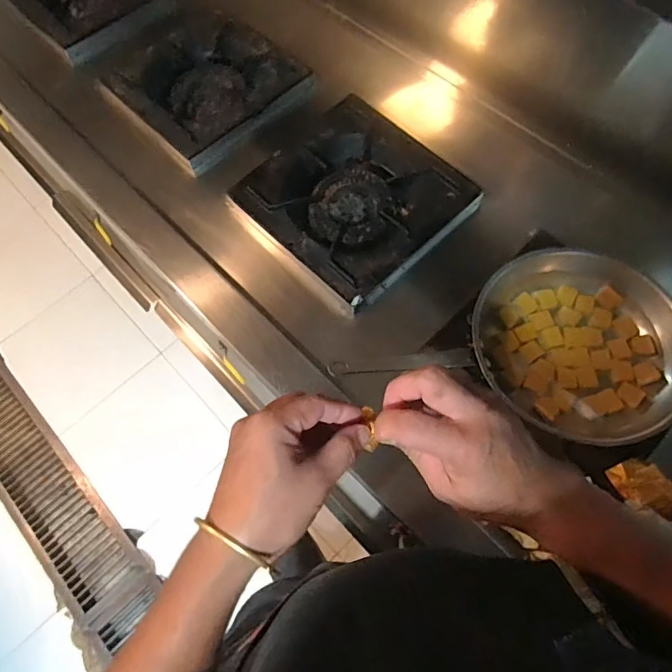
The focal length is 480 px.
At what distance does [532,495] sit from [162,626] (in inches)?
9.94

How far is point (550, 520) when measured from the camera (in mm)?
336

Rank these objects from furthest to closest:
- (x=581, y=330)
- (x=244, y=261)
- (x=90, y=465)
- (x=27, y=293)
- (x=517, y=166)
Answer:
(x=27, y=293)
(x=90, y=465)
(x=517, y=166)
(x=244, y=261)
(x=581, y=330)

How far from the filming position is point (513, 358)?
2.070 ft

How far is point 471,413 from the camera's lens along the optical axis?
325 millimetres

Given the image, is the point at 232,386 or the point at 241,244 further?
the point at 232,386

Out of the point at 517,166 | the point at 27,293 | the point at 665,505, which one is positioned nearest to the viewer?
the point at 665,505

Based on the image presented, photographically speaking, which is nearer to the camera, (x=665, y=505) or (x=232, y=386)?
(x=665, y=505)

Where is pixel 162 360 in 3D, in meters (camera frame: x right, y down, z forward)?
(-0.534, 0.075, 1.477)

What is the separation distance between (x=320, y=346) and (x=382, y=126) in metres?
0.397

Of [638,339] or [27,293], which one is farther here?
[27,293]

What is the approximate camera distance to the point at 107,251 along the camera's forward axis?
3.341 feet

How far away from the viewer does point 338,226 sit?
81.5 centimetres

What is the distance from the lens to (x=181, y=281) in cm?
73.4

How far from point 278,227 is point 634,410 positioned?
559 mm

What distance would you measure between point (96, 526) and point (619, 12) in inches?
63.99

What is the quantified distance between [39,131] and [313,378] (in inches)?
26.87

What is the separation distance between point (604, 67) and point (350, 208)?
0.460 meters

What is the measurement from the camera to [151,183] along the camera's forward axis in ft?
2.720

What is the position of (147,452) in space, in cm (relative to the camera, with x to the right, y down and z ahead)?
(-55.2, 34.1, 141.1)

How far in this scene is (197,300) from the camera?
28.10 inches

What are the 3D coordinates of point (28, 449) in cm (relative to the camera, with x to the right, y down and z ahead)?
(-90.8, 33.5, 142.1)

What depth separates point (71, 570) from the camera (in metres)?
1.301
